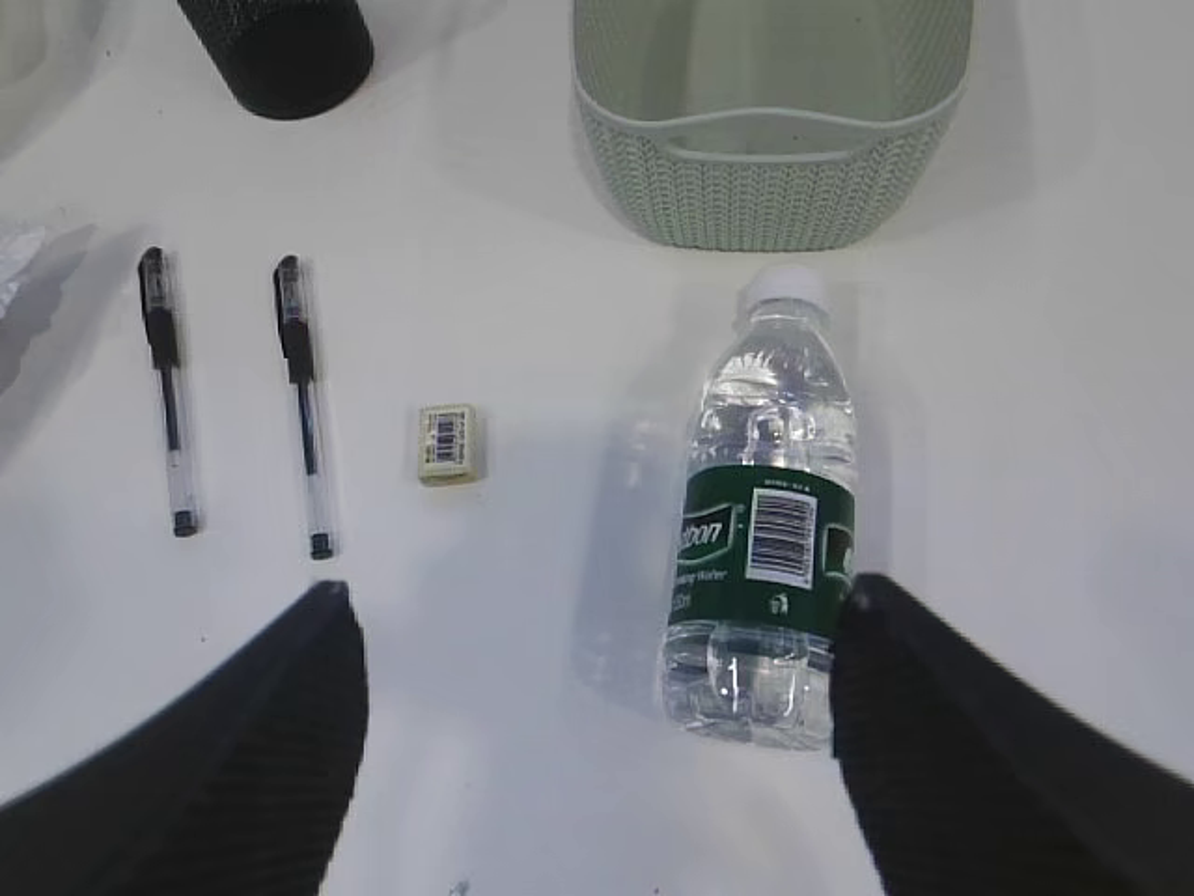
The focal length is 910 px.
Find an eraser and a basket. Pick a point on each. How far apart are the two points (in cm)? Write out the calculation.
Eraser: pixel (446, 445), depth ≈ 37.4 cm
Basket: pixel (765, 185), depth ≈ 35.5 cm
Gap across the image ≈ 16.2 cm
Depth gap = 37.4 - 35.5 = 1.9 cm
Total distance = √(gap across the image² + depth gap²) = √(16.2² + 1.9²) = 16.3 cm
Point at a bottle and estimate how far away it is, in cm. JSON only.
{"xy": [769, 504], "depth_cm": 30.0}
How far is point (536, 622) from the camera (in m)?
0.35
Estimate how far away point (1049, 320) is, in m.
0.38
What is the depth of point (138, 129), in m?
0.49
